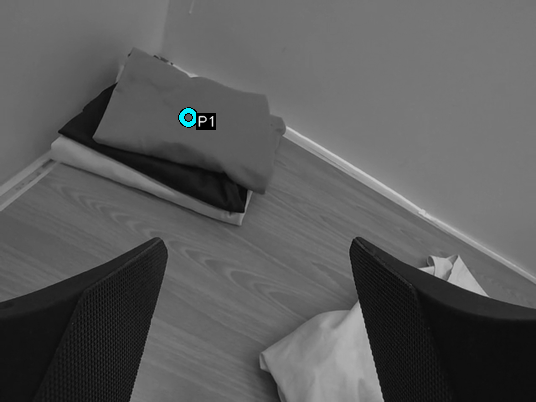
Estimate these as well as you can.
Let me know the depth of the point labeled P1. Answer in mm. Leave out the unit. 434
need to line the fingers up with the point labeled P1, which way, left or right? left
